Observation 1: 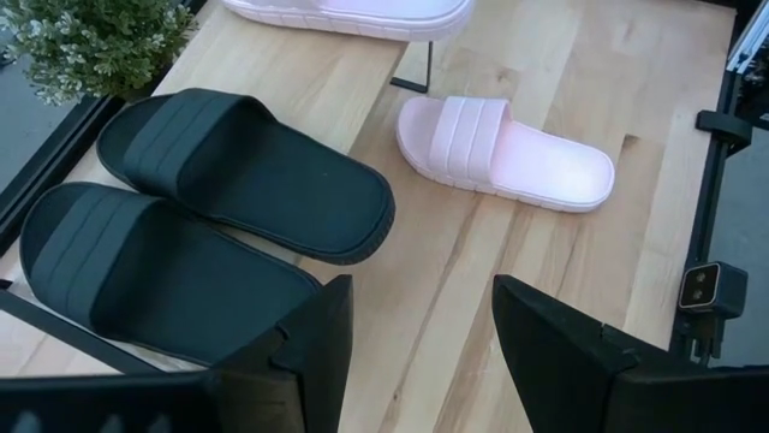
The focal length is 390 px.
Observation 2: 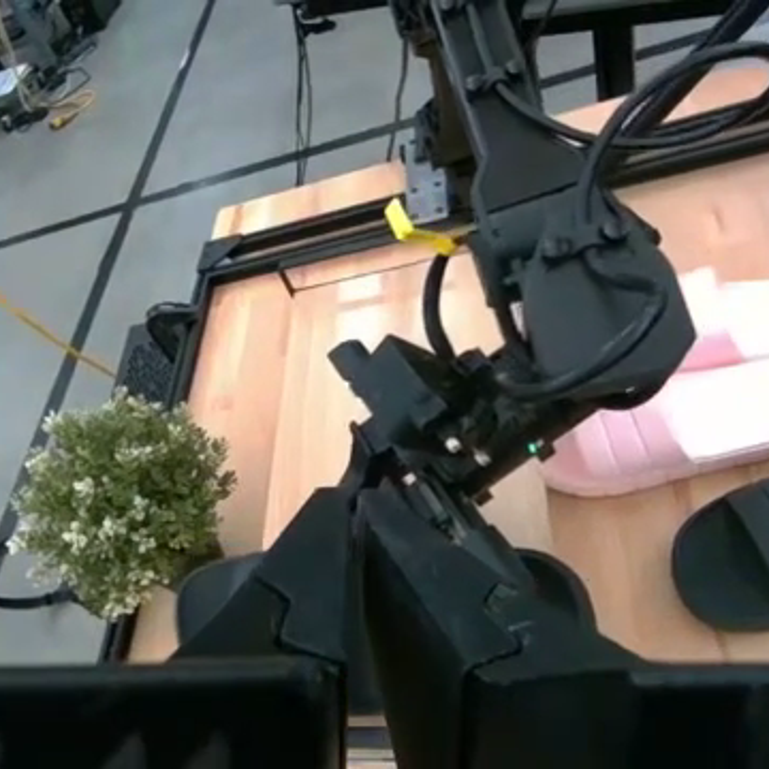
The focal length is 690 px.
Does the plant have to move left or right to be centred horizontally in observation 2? right
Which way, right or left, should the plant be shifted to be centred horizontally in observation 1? right
